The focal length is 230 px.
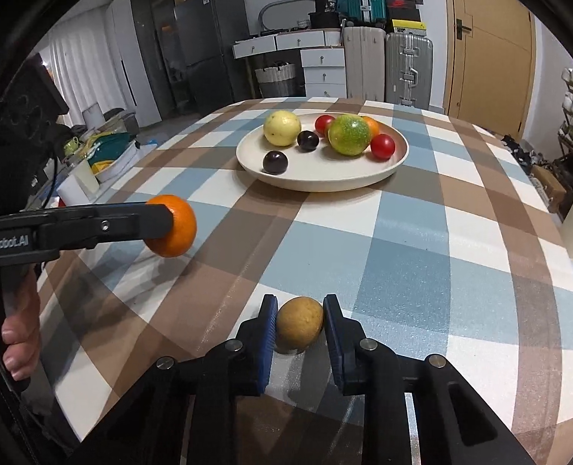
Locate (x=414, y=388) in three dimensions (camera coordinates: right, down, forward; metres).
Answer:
(0.045, 0.055, 0.057)

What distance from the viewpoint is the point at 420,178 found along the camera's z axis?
0.762ft

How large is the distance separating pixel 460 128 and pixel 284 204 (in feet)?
1.453

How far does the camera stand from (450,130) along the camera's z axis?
1.115 feet

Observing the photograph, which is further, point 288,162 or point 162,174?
point 162,174

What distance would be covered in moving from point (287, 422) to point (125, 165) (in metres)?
0.900

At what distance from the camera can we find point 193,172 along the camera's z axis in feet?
1.017

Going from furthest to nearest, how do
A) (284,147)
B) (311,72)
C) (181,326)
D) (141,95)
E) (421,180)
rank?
(141,95)
(311,72)
(284,147)
(421,180)
(181,326)

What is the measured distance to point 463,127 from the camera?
0.358m

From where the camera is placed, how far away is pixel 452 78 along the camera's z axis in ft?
5.772

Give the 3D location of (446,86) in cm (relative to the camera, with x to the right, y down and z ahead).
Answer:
(191.9, -186.7, 188.1)

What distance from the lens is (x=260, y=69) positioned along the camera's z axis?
78.09 inches

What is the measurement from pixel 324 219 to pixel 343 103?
1.390ft

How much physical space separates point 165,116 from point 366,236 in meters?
4.171

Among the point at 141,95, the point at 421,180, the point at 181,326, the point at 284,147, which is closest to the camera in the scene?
the point at 181,326

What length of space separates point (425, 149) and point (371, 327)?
0.288m

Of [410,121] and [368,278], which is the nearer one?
[368,278]

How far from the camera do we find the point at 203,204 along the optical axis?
0.248 meters

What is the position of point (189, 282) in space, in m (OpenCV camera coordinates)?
(-0.080, 0.040, 0.174)

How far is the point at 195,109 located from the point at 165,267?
11.559 feet

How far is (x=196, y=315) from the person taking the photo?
0.499 feet

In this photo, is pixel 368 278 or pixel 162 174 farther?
pixel 162 174

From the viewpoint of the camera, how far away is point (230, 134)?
40.1 centimetres
